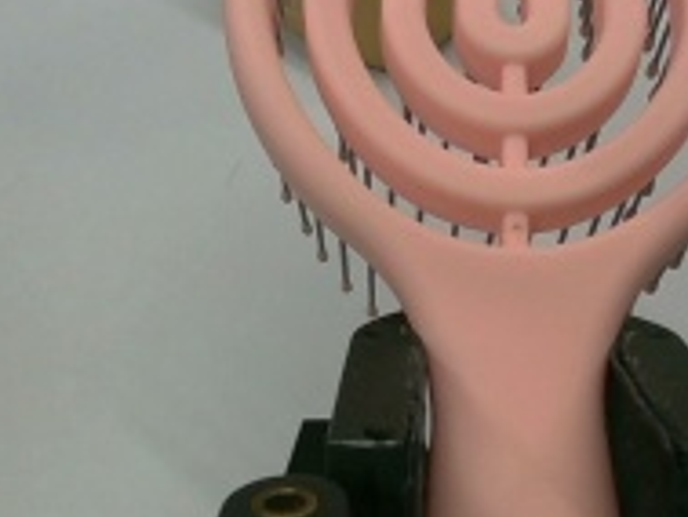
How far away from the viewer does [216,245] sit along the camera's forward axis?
246mm

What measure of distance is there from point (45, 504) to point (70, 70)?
170 mm

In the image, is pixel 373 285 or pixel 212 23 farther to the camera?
pixel 212 23

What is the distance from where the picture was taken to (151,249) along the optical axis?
0.247 metres

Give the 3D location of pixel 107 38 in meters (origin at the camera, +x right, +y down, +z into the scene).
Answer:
(-0.087, -0.082, 0.318)

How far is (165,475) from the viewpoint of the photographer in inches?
7.84

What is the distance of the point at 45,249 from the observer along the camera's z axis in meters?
0.252

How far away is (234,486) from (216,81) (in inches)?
6.13

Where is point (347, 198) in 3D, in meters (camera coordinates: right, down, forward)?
(0.001, -0.007, 0.093)

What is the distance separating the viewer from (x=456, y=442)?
0.274 feet

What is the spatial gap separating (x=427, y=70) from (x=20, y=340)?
17.6 centimetres

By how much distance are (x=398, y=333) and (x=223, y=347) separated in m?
0.134

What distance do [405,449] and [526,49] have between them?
53 millimetres

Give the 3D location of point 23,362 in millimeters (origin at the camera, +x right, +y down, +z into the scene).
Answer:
(-87, 29, 226)

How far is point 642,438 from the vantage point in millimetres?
74

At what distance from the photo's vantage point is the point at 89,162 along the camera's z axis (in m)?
0.275

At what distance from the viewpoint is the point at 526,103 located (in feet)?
0.307

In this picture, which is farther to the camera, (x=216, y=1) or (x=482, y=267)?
(x=216, y=1)

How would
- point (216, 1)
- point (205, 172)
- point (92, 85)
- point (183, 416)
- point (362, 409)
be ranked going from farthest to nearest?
point (216, 1) → point (92, 85) → point (205, 172) → point (183, 416) → point (362, 409)

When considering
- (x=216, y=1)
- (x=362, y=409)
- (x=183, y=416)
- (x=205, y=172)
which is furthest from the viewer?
(x=216, y=1)

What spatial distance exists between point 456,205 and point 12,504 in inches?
6.18

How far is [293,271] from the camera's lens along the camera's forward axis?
235 millimetres

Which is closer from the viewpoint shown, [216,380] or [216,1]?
[216,380]
